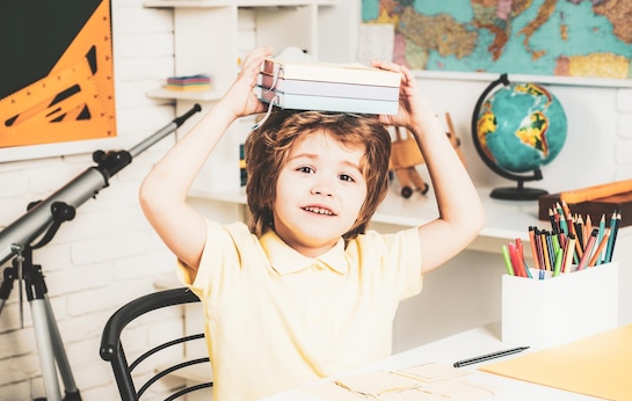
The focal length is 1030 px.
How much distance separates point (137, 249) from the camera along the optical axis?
301 cm

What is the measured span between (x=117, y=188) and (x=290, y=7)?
0.76 metres

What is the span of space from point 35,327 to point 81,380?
0.55 meters

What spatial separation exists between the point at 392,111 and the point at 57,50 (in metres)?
1.46

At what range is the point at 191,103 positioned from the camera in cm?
301

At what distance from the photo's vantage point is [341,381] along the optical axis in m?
1.34

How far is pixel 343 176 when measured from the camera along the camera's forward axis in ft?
5.14

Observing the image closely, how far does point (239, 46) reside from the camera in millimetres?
3219

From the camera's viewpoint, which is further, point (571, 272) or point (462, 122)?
point (462, 122)

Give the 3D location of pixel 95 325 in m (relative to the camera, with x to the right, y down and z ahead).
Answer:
(-0.62, 0.35, 2.91)

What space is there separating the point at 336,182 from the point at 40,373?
5.08 ft

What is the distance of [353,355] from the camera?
157 cm

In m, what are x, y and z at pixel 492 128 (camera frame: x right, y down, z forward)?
(0.46, -0.19, 2.67)

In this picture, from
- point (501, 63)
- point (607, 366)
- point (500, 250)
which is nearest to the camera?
point (607, 366)

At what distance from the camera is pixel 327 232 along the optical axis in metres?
1.54

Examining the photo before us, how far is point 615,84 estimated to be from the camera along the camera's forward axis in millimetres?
2644

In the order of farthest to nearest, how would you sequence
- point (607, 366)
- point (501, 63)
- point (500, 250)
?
point (501, 63) > point (500, 250) > point (607, 366)

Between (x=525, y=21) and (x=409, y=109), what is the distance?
4.24 feet

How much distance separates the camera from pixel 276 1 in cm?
298

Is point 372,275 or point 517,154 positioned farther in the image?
point 517,154

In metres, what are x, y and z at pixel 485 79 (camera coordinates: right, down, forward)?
(0.48, -0.34, 2.91)

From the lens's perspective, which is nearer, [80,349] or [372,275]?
[372,275]

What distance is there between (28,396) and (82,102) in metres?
0.81
